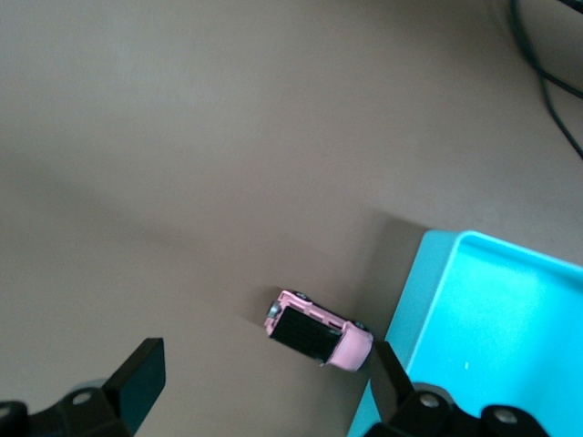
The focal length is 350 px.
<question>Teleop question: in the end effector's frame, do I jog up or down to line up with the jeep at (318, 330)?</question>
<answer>Down</answer>
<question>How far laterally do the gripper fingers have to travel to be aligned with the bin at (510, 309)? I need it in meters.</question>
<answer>Right by 0.280m</answer>
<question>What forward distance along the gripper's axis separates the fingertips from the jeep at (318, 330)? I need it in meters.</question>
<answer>Approximately 0.211m</answer>
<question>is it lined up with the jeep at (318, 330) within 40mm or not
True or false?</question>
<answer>False</answer>
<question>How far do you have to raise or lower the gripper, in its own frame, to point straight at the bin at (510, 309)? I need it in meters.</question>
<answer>Down by 0.081m</answer>
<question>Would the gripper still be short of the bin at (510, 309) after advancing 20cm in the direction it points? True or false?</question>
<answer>True</answer>
